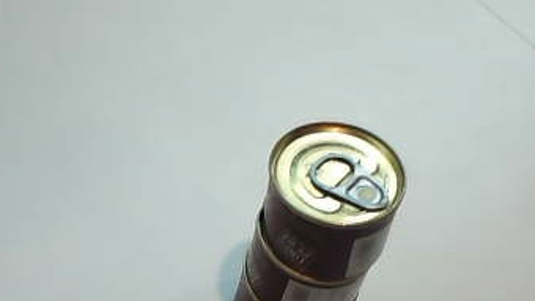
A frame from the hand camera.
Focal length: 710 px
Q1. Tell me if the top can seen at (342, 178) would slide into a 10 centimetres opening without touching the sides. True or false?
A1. true

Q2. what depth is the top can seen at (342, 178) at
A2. 27.7 centimetres

